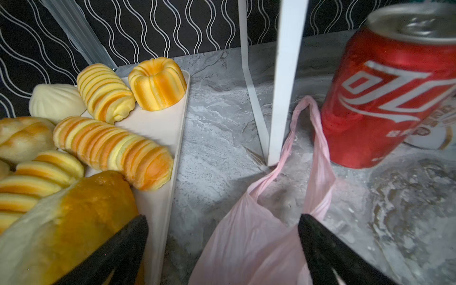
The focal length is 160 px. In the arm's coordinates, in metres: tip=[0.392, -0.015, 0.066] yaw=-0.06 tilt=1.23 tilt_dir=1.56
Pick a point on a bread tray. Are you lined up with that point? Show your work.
Bread tray: at (158, 123)
Where the gripper would land if lowered straight down: (230, 243)
Error right in the picture ≈ -0.103 m
Error up in the picture ≈ 0.145 m
Picture right, in the arm's axes = (cos(yaw), sin(yaw)) = (cos(-0.06), sin(-0.06)) = (0.998, -0.060)
Picture up, in the arm's axes = (-sin(yaw), cos(yaw)) = (0.060, 0.998)
Move = error right × picture right + error up × picture up = -0.103 × (0.998, -0.060) + 0.145 × (0.060, 0.998) = (-0.094, 0.151) m
Goal = tip + move = (0.392, -0.015) + (-0.094, 0.151) = (0.298, 0.136) m
Distance to move = √((-0.094)² + 0.151²) = 0.178 m
Lined up (within 0.02 m)? 0.178 ≥ 0.02, so no
